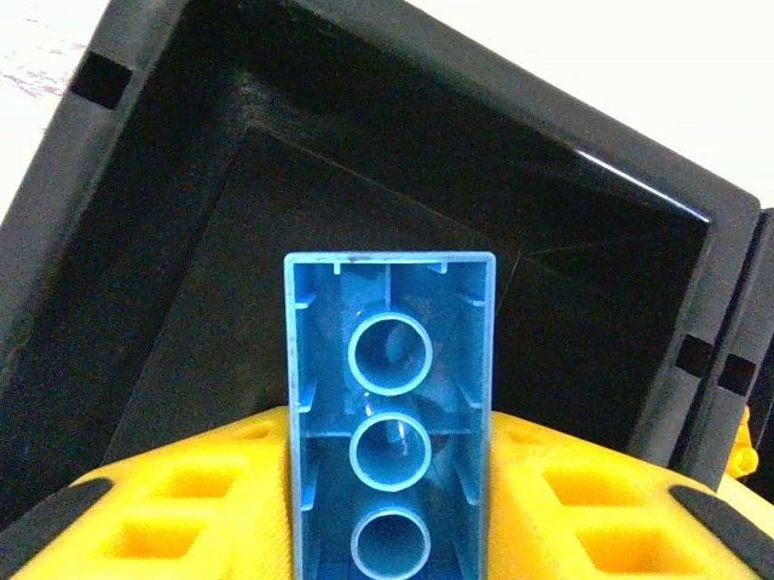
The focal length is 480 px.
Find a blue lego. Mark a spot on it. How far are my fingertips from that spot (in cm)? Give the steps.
Where the fingertips would meet: at (390, 435), depth ≈ 9.5 cm
Blue lego: at (356, 450), depth ≈ 8.0 cm
Ahead = object depth - fingertip depth = 8.0 - 9.5 = -1.5 cm
Right of the fingertips ≈ -0.6 cm
Down from the fingertips ≈ -0.2 cm
Straight-line distance = √(ahead² + right² + down²) = √((-1.5)² + (-0.6)² + (-0.2)²) = 1.6 cm
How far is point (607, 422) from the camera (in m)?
0.097
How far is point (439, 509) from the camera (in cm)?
9.3
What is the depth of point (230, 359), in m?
0.146
